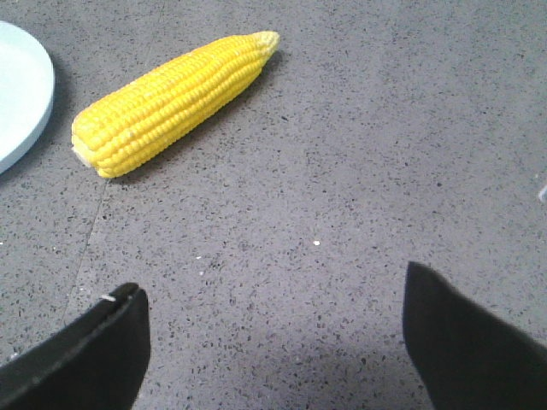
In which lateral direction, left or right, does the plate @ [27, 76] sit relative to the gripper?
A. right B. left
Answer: B
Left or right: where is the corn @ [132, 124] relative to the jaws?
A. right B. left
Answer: B
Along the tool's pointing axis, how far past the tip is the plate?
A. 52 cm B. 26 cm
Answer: B
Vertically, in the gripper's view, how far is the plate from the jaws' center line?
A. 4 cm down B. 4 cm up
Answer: B
